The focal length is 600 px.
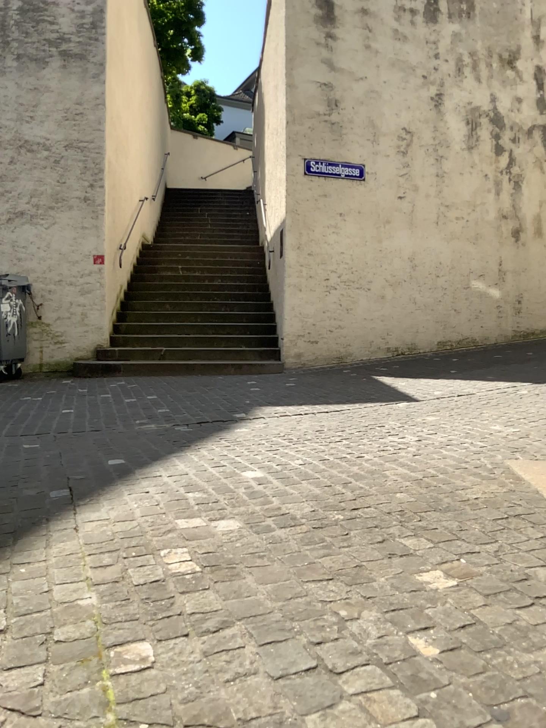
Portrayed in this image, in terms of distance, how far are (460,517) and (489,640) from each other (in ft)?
2.66

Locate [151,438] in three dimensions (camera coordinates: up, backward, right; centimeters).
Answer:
(-48, -382, -78)

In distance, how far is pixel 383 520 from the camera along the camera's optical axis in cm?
216

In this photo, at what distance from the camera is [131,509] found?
2268 millimetres

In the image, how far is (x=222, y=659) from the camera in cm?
131

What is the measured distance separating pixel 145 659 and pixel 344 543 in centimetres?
82

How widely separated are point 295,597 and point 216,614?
22 centimetres

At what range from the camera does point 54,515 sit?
219 centimetres

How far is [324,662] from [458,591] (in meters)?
0.51

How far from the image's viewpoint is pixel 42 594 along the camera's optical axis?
1.60 m

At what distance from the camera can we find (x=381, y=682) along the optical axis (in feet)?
4.05

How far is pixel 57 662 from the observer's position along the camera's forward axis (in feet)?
4.27

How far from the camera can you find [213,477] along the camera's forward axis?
8.97ft

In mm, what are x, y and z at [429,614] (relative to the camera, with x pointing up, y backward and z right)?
(-629, -1504, 387)

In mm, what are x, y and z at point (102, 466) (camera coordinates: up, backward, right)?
(-519, -3000, -853)

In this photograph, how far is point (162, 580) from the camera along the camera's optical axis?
1.68 metres
